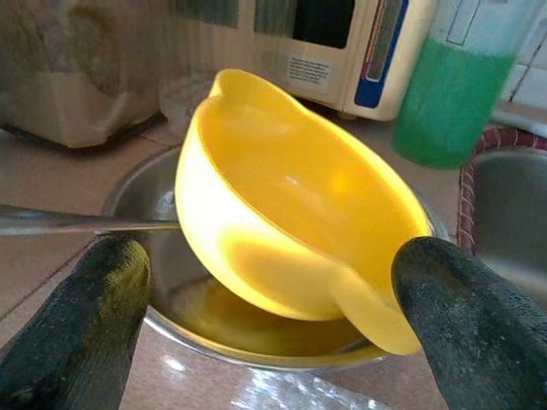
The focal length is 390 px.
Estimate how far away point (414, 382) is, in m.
0.160
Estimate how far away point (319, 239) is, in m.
0.190
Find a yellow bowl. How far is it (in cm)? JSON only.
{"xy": [296, 216], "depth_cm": 19.4}
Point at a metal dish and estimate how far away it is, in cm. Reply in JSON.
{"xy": [194, 311], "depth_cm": 16.9}
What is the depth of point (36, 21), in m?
0.201
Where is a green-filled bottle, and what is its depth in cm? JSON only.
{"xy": [475, 39], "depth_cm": 23.2}
